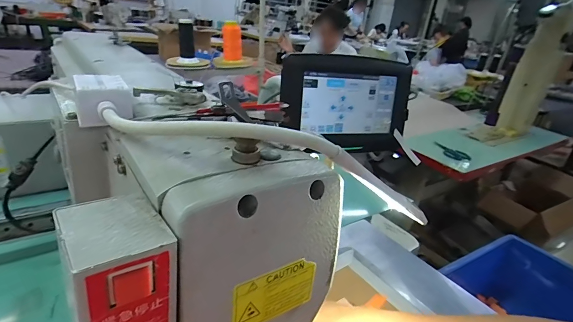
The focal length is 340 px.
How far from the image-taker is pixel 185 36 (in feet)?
2.97

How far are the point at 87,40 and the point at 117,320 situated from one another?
0.56m

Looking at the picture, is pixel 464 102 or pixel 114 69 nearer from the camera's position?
pixel 114 69

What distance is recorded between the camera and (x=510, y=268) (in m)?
0.91

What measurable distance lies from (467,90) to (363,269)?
2002mm

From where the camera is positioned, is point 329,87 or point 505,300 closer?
point 329,87

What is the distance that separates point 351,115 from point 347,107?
15mm

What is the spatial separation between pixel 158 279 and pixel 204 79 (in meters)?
1.18

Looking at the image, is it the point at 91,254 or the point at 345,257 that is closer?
the point at 91,254

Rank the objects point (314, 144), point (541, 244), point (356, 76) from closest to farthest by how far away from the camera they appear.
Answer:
point (314, 144)
point (356, 76)
point (541, 244)

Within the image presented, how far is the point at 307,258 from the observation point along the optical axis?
215 millimetres

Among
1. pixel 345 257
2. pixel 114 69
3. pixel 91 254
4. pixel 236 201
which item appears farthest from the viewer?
pixel 345 257

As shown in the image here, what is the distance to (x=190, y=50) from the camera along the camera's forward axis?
3.025 ft

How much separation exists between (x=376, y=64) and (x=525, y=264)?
76.2cm

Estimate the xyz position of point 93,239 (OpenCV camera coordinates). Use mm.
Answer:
(-86, 35, 150)

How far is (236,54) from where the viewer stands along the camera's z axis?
988 millimetres

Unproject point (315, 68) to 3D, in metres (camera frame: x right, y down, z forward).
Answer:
(0.038, -0.124, 0.451)

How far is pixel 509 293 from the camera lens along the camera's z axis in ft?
3.04

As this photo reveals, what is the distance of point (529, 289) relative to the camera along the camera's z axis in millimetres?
893

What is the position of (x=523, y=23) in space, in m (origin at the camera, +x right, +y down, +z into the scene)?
(1.016, -0.588, 1.442)

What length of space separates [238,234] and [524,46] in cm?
172.1

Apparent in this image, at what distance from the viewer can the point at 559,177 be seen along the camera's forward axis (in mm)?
2303

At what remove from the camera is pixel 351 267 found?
1.685ft
